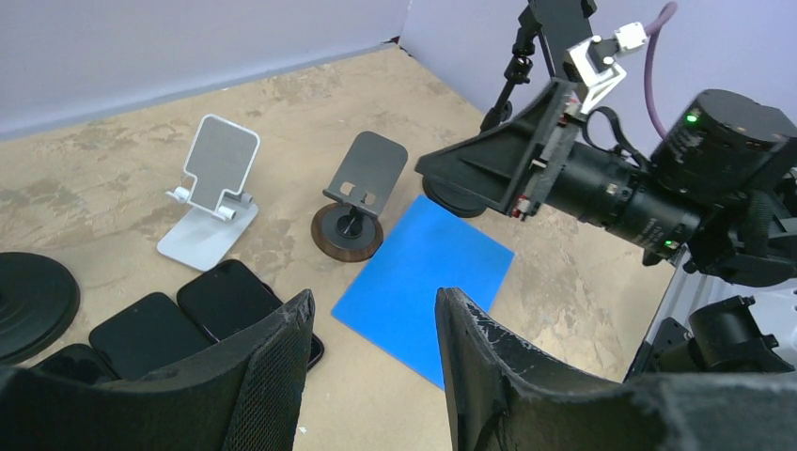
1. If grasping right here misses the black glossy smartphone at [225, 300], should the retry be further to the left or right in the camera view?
left
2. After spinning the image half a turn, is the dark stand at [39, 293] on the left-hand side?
no
